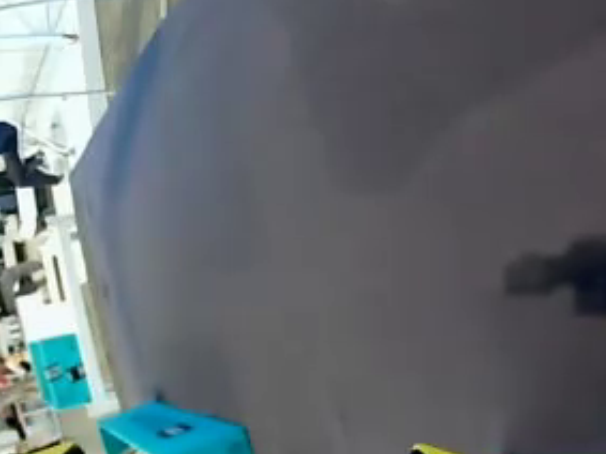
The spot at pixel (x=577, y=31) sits 251 mm from the camera.
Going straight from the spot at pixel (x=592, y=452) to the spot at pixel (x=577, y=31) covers 301 mm.
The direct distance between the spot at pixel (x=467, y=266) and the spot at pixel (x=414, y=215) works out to 64 mm.
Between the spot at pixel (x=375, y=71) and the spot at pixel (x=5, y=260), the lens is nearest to the spot at pixel (x=375, y=71).
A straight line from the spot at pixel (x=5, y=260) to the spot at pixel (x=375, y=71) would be 5671 mm long.
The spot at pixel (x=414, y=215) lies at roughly 377 mm from the camera.
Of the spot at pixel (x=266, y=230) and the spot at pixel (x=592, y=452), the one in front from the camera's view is the spot at pixel (x=592, y=452).
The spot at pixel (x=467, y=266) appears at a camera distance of 342 mm.
